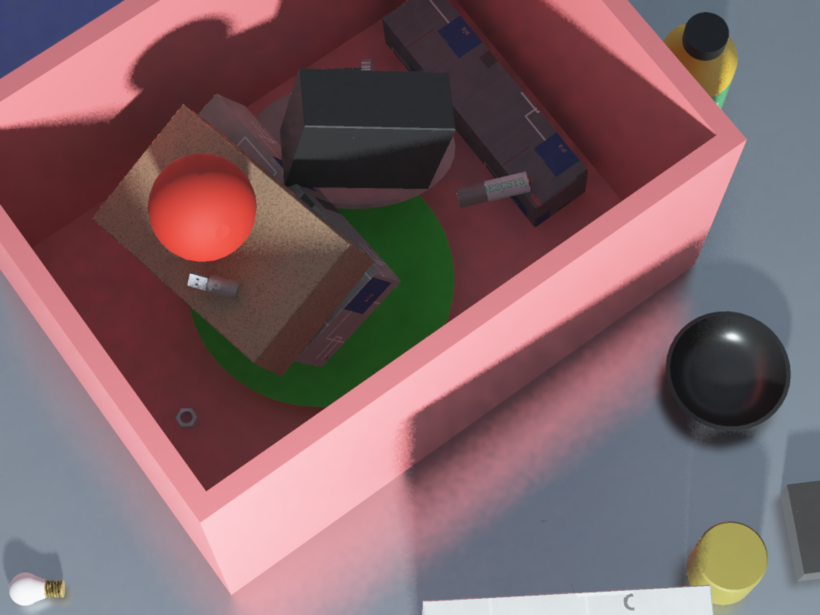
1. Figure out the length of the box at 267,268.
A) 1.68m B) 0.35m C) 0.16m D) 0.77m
C
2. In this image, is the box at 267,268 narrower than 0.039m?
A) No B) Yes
A
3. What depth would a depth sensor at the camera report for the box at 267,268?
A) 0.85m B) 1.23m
B
